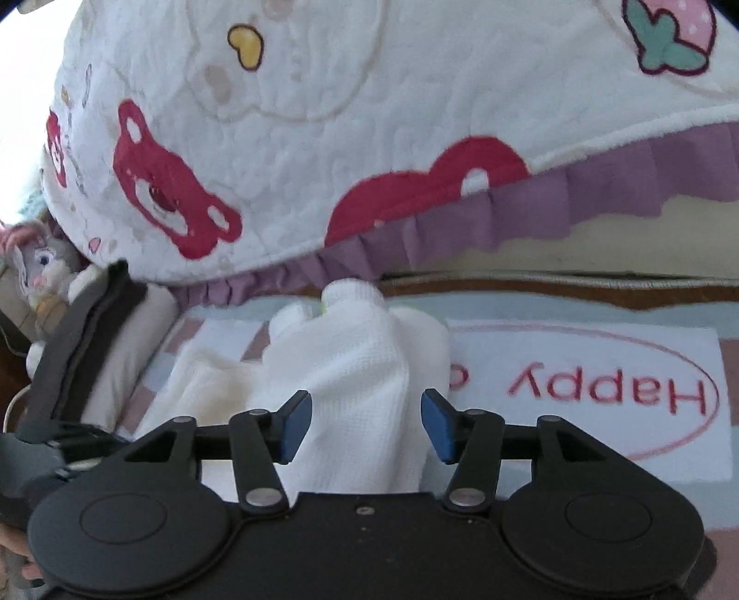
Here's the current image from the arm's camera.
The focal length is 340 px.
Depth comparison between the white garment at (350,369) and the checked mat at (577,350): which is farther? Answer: The checked mat.
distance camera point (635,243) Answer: 18.5 centimetres.
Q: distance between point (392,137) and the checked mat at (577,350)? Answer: The distance is about 19.2 centimetres.
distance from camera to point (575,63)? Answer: 12.3 centimetres or so.
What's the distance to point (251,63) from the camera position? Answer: 20.1 centimetres or so.
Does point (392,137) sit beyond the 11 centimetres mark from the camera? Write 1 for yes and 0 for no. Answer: 1
